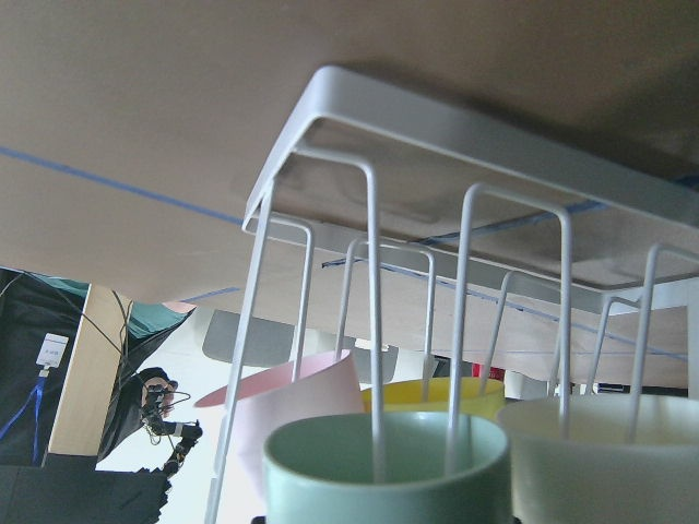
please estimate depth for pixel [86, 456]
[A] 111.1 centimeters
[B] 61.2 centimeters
A
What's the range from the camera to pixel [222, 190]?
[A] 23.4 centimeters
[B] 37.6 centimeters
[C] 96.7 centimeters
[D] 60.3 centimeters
A
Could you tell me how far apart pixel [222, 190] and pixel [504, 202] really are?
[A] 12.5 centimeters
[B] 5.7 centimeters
A
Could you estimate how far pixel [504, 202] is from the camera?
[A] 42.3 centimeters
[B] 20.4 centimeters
B
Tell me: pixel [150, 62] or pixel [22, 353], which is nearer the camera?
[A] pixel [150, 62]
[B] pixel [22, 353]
A
